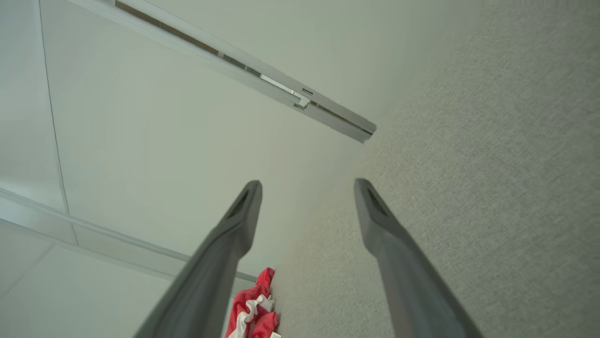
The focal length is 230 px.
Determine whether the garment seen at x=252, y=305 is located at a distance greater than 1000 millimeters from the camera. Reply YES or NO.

NO.

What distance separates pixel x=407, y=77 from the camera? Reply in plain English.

About 643 millimeters from the camera.

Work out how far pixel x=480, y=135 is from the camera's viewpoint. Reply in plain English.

212 millimeters or so.

